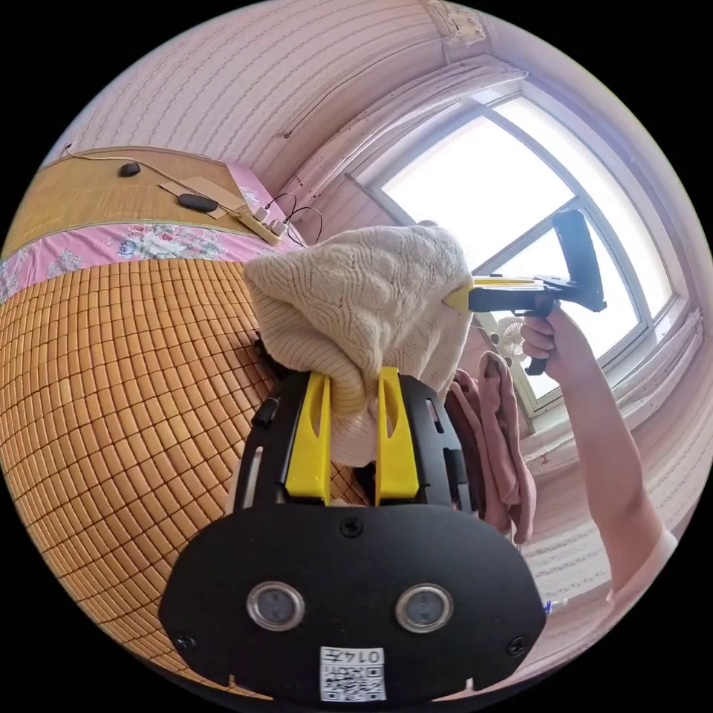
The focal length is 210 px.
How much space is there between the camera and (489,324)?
997 millimetres

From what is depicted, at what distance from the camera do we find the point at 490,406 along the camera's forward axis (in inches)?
11.60

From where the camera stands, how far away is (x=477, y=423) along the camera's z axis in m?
0.300

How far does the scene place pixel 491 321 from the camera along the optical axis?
988 millimetres

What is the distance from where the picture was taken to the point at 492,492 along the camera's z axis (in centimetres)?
24.9

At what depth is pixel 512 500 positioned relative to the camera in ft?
0.735
